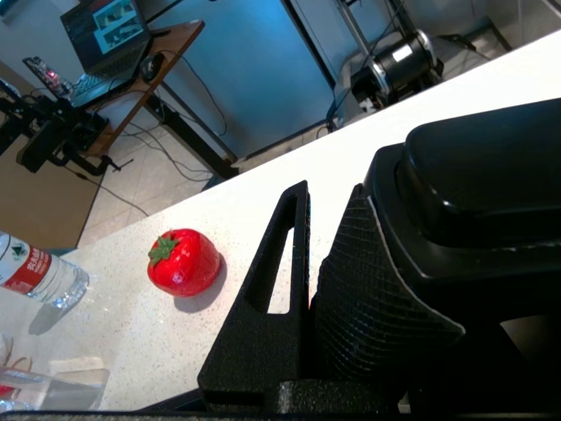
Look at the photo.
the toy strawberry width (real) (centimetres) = 8
